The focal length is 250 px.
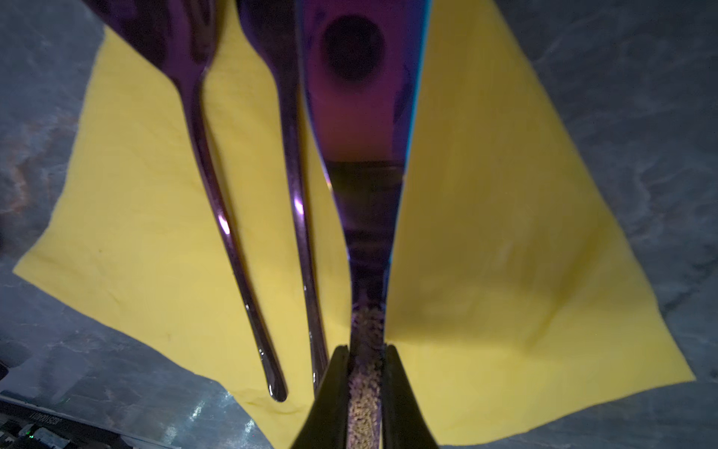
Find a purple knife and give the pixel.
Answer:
[361, 116]

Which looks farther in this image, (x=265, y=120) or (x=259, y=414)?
(x=259, y=414)

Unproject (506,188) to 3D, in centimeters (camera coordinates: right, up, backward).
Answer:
(3.8, 0.7, -6.7)

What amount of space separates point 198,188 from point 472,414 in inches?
5.82

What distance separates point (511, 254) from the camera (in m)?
0.077

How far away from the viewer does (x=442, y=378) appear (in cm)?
11.1

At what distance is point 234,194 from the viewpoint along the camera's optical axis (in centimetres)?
8.5

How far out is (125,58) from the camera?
7.2cm

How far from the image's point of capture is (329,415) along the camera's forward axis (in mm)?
62

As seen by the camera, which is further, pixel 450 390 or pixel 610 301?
pixel 450 390

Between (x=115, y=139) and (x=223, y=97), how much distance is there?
0.048 meters

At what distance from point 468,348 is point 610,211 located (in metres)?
0.065

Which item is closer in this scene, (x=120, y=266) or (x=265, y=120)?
(x=265, y=120)

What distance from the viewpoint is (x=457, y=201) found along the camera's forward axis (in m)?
0.072

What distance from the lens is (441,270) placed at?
8.5cm

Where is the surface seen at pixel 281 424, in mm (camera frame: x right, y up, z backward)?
(-52, -124, -159)

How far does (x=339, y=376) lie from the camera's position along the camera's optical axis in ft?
0.246

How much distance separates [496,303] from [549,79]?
6.5 centimetres
